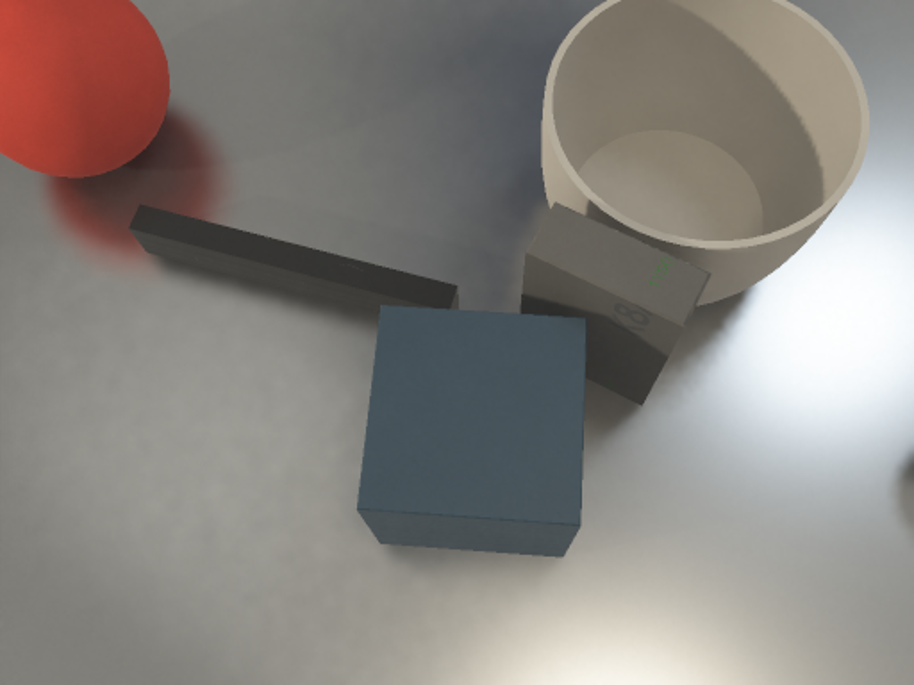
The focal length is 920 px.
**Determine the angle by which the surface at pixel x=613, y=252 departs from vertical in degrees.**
90 deg

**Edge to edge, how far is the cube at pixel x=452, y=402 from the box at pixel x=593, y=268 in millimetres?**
4 mm

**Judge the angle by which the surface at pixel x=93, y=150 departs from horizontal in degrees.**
89 deg

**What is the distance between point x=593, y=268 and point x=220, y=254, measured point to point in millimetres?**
130 mm

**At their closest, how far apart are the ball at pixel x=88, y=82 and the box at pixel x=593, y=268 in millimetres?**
140 mm

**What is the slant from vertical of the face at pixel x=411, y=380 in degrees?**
90 deg

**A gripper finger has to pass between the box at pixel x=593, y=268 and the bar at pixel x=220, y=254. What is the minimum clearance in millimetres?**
22 mm

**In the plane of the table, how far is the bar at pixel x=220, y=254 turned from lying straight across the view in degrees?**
16 deg

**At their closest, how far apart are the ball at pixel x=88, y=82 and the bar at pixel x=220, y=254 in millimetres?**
16 mm

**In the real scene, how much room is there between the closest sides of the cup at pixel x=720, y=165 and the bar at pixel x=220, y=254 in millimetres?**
37 mm

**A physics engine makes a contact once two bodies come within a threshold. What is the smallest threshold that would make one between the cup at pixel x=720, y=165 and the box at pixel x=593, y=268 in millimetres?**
4 mm

